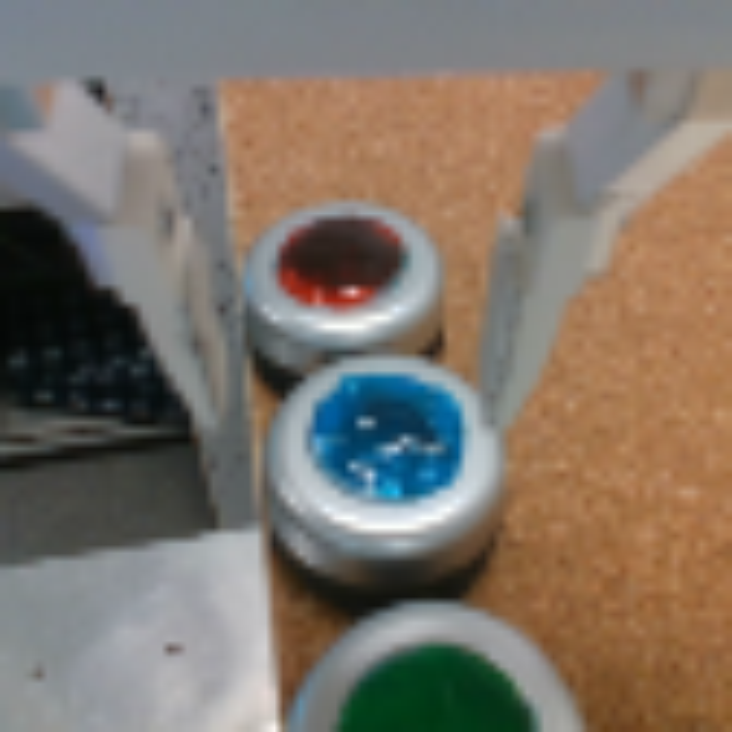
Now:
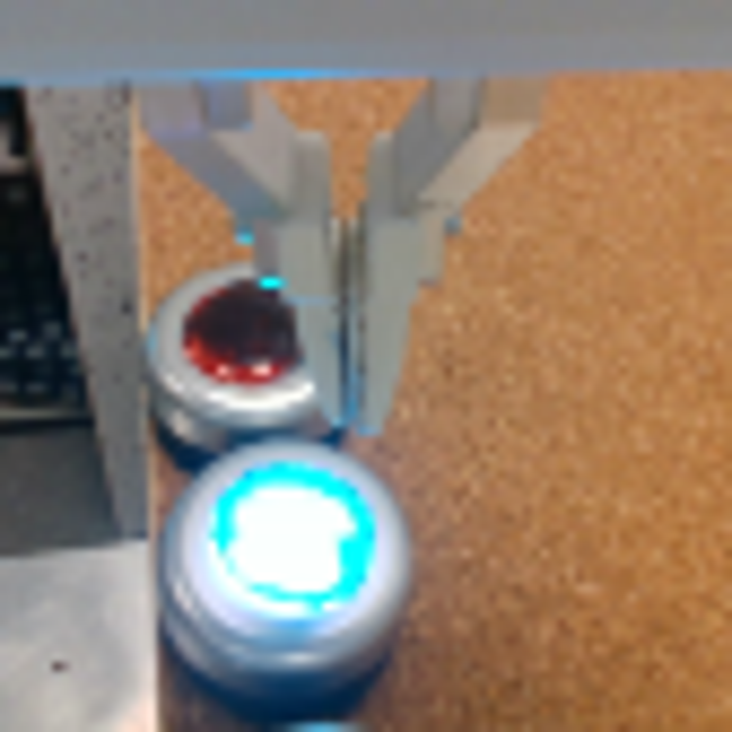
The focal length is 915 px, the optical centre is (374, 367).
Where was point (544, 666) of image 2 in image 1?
[646, 565]
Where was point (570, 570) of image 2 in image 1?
[669, 476]
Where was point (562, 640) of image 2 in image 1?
[663, 541]
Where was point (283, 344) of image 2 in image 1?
[370, 269]
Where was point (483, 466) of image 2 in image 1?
[576, 387]
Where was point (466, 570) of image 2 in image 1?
[561, 480]
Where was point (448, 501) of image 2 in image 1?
[541, 417]
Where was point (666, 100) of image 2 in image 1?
out of view
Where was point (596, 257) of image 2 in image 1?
[679, 186]
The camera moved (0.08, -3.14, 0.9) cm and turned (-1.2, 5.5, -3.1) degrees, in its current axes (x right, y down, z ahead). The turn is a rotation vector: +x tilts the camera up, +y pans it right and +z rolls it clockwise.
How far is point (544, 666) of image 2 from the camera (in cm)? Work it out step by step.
Same point in image 1: (646, 565)
Lens distortion: small
Without the rotation = (646, 565) rotated by (1.2, -5.5, 3.1) degrees = (542, 552)
Disparity in y = 552 - 666 = -114 px
Pixels from centre = 552 - 367 = 185 px
Depth = (focal length * move down - pixels from centre * move ahead) / disparity = (915 * (-3.14) - 185 * 0.9) / (-114) = (-2873.1 - 166.5) / (-114) = -3039.6 / (-114) = 26.7 cm
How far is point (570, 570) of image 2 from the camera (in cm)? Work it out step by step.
Same point in image 1: (669, 476)
Lens distortion: small
Without the rotation = (669, 476) rotated by (1.2, -5.5, 3.1) degrees = (569, 467)
Disparity in y = 467 - 570 = -103 px
Pixels from centre = 467 - 367 = 100 px
Depth = (focal length * move down - pixels from centre * move ahead) / disparity = (915 * (-3.14) - 100 * 0.9) / (-103) = (-2873.1 - 90) / (-103) = -2963.1 / (-103) = 28.8 cm
